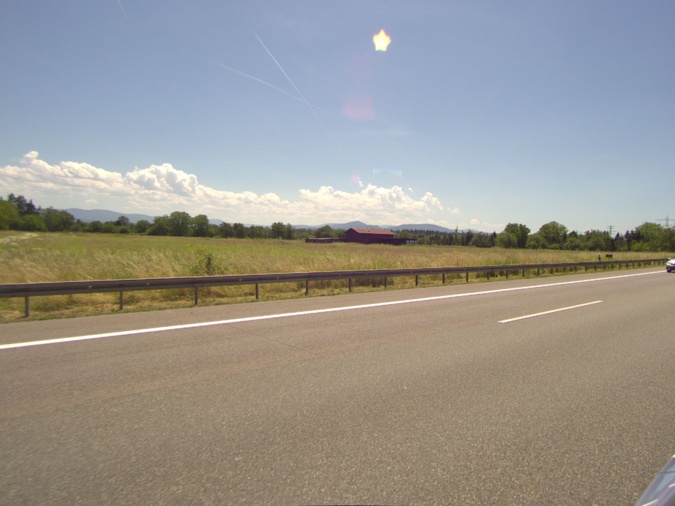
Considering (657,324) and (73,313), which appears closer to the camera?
(657,324)

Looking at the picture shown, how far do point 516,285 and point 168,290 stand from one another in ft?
44.5

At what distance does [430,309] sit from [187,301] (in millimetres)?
7268

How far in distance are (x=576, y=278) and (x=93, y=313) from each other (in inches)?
880

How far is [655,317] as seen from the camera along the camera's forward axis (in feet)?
29.5

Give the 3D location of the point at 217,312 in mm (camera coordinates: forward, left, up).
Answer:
(10328, 2904, -1388)

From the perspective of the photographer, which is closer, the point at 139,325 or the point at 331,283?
the point at 139,325

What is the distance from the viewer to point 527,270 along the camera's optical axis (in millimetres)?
25736

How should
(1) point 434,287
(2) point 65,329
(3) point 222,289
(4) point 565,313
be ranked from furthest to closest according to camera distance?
(1) point 434,287
(3) point 222,289
(4) point 565,313
(2) point 65,329

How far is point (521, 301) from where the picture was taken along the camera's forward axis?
1206 centimetres

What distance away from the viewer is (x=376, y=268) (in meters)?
16.6

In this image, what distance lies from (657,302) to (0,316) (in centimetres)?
1687

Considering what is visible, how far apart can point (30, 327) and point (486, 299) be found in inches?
450

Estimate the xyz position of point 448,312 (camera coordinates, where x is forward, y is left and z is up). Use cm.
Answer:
(1004, -268, -138)

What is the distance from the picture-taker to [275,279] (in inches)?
543

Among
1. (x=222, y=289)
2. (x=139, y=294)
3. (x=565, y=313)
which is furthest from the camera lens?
(x=222, y=289)

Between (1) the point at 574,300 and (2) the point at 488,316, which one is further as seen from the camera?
(1) the point at 574,300

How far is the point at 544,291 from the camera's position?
49.5ft

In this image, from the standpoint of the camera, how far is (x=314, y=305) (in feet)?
38.2

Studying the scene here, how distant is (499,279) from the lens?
69.3 ft

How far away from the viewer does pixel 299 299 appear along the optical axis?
13.0m

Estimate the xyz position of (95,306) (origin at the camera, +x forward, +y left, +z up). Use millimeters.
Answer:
(11806, 6687, -1429)

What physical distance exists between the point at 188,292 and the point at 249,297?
6.56 feet
